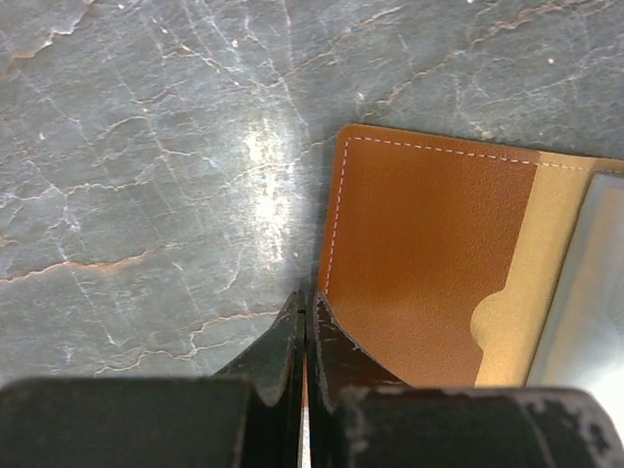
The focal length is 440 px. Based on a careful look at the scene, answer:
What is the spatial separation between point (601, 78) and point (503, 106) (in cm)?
2.8

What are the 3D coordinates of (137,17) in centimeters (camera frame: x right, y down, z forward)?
(-5.3, -6.6, 13.5)

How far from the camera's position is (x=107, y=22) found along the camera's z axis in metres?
0.136

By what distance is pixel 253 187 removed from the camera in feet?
0.477

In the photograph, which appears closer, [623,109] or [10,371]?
[623,109]

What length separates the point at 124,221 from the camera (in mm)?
153

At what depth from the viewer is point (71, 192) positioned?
0.153 metres

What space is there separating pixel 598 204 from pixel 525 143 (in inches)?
1.09

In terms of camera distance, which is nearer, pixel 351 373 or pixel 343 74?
pixel 351 373

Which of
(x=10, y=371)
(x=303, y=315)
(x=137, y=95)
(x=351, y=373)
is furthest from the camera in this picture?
(x=10, y=371)

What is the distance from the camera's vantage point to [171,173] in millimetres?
147

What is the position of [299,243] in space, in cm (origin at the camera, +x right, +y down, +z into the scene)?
(-0.4, 0.3, 14.9)

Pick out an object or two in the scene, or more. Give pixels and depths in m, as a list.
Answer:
- card (606, 291): 0.131 m

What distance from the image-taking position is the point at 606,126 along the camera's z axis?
0.423 feet

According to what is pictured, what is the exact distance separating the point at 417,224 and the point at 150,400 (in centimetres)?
11.7

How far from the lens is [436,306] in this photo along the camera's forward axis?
145 mm

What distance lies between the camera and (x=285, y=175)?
14.3 centimetres

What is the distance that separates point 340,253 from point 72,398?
0.117m
